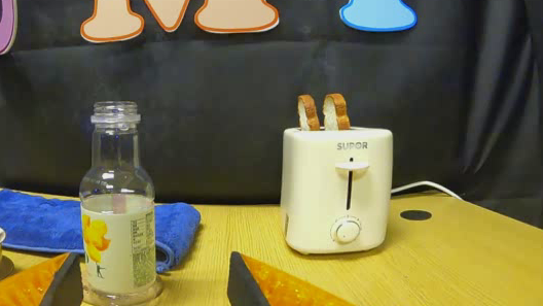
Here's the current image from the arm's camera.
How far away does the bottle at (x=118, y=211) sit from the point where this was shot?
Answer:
Its depth is about 22.4 centimeters.
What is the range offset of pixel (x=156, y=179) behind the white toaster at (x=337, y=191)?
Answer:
Pixel (x=156, y=179) is farther by 23.9 centimeters.
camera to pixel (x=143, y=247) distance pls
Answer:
That's 24.5 centimeters.
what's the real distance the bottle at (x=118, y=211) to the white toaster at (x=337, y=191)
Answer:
~23.9 centimeters
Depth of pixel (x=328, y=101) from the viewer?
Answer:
The camera is 47.4 centimeters from pixel (x=328, y=101).
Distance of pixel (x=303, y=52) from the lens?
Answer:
Roughly 55.7 centimeters from the viewpoint.
